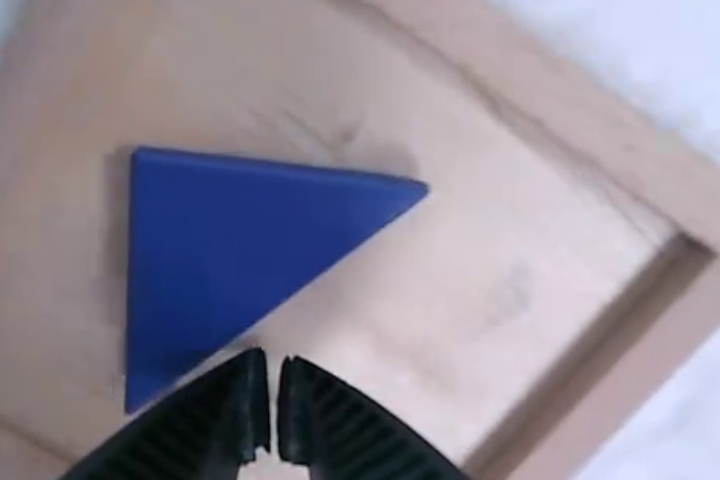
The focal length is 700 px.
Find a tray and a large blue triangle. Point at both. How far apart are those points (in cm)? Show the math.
Tray: pixel (594, 170), depth ≈ 12.9 cm
Large blue triangle: pixel (233, 254), depth ≈ 12.8 cm
Gap across the image ≈ 6.8 cm
Depth gap = 12.9 - 12.8 = 0.1 cm
Straight-line distance = sqrt(gap across the image^2 + depth gap^2) = sqrt(6.8^2 + 0.1^2) = 6.8 cm
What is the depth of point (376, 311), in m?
0.141
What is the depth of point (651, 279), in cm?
13.3
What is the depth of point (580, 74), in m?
0.121
